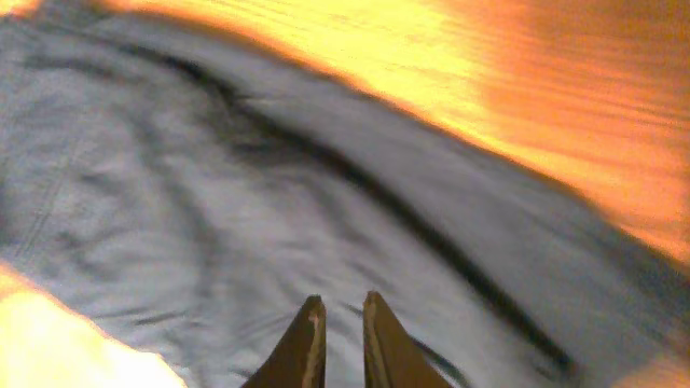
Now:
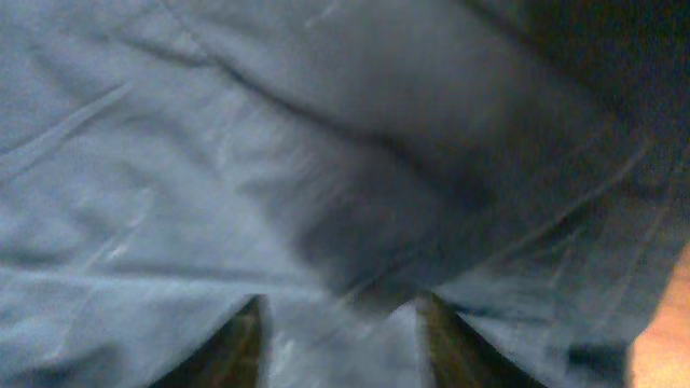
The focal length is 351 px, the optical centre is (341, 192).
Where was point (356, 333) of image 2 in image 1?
out of view
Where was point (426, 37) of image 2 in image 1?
[475, 305]
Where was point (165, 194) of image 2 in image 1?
[330, 351]
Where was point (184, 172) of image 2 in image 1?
[343, 343]
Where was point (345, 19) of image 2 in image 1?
[436, 290]
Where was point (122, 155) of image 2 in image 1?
hidden
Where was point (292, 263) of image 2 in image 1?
out of view
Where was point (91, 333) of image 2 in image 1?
out of view
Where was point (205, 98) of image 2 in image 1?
[358, 310]
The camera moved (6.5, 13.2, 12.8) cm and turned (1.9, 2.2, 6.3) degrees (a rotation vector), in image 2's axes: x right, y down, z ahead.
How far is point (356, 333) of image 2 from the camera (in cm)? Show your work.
Match in image 1: out of view, so can't triangulate
Depth by eye: about 14.0 cm
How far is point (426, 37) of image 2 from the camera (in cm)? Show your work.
Match in image 1: (475, 305)
Lens distortion: small
Corrected for the turn = (475, 305) rotated by (-1.9, -2.2, -6.3) degrees = (473, 302)
Parallax in y = 302 - 37 = 265 px
Pixels from centre = 302 - 192 = 110 px
Depth = (focal length * move down - pixels from centre * move ahead) / parallax = (351 * 13.2 - 110 * 12.8) / 265 = (4633.2 - 1408) / 265 = 3225.2 / 265 = 12.2 cm
